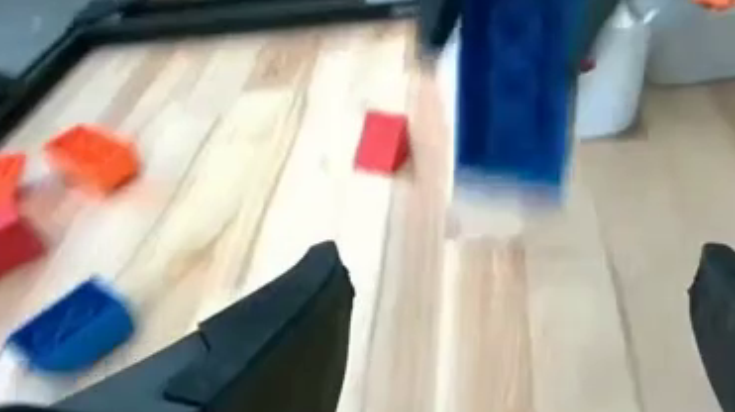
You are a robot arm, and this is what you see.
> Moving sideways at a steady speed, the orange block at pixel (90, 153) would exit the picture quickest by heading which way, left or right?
Left.
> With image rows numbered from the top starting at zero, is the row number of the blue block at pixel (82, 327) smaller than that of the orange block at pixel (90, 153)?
No.
